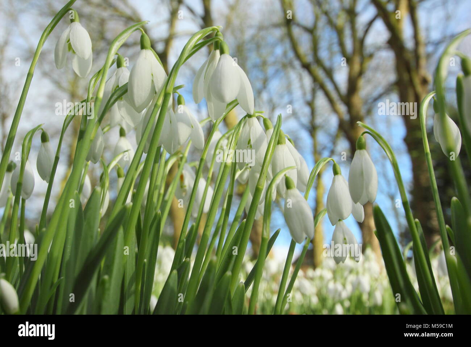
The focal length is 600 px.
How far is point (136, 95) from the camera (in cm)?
22.1
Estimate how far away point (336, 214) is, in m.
0.251
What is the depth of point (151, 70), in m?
0.228
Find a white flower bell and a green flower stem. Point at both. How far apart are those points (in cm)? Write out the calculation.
White flower bell: at (144, 77), depth ~ 22.3 cm
Green flower stem: at (73, 177), depth ~ 20.8 cm
Difference in the image plane ~ 4.3 cm
Depth difference = 22.3 - 20.8 = 1.5 cm
Straight-line distance = sqrt(difference in the image plane**2 + depth difference**2) = sqrt(4.3**2 + 1.5**2) = 4.6 cm
